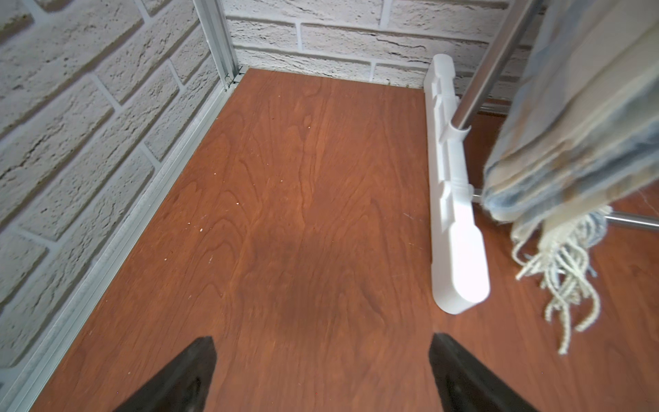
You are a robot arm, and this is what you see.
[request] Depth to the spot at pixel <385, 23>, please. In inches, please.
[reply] Approx. 15.0 inches.
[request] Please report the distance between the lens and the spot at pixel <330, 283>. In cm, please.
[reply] Approx. 24.7 centimeters.
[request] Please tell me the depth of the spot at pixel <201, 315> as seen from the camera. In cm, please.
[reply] Approx. 23.2 centimeters.
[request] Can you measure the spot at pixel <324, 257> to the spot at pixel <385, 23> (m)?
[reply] Approx. 0.373 meters.
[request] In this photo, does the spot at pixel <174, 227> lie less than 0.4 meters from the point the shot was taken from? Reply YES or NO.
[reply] YES.
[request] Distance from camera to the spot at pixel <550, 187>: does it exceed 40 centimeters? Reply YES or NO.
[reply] NO.
